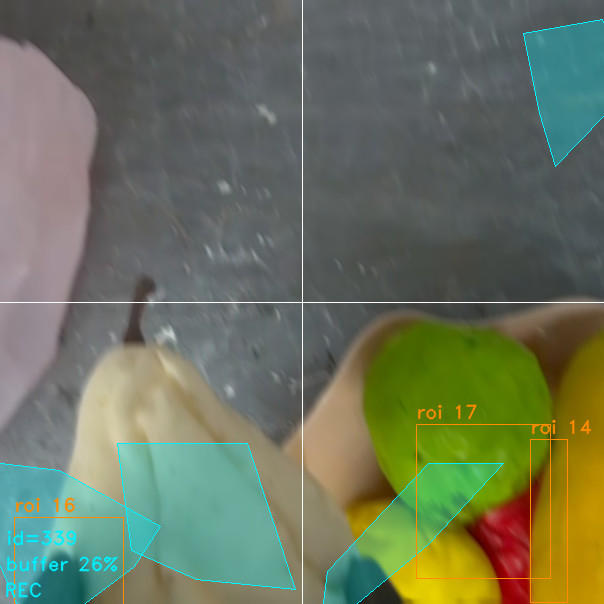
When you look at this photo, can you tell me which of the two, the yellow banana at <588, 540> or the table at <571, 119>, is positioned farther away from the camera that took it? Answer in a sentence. Given the yellow banana at <588, 540> and the table at <571, 119>, the farther one from the lens is the table.
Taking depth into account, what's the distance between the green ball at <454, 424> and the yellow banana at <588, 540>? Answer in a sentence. The distance of the green ball at <454, 424> from the yellow banana at <588, 540> is about 5.8 cm.
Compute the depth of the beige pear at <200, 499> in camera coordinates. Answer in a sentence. The z-distance from the camera to the beige pear at <200, 499> is 8.8 cm.
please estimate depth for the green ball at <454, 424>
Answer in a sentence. From the look of it, the green ball at <454, 424> is 20.1 cm from the camera.
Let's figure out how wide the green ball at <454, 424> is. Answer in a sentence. From the image, the width of the green ball at <454, 424> is estimated at 7.1 cm.
